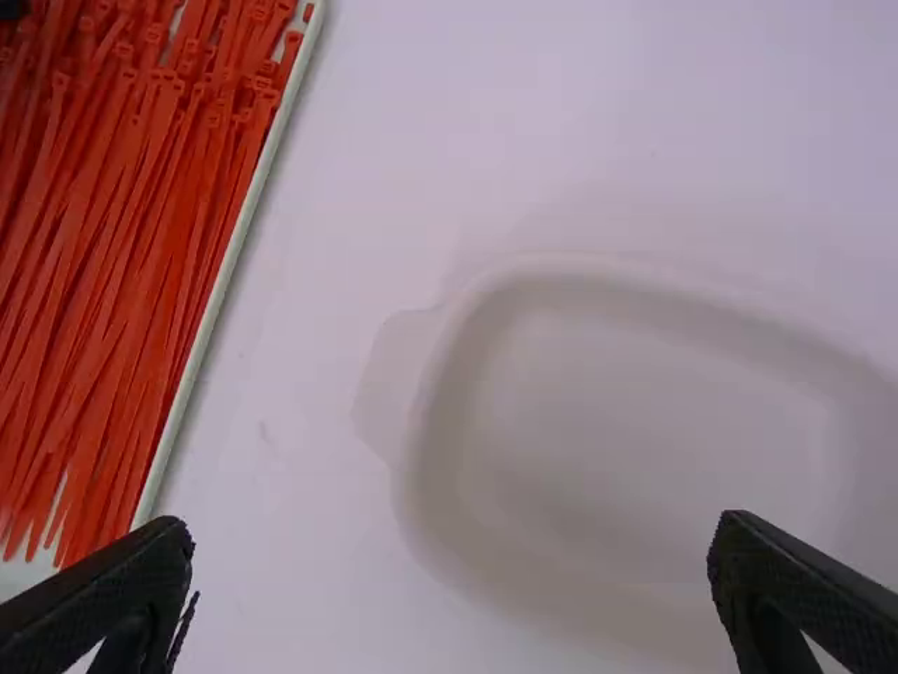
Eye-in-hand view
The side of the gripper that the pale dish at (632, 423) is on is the right.
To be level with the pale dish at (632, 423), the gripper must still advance 13.1 cm.
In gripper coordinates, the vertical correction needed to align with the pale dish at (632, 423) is 6.3 cm down.
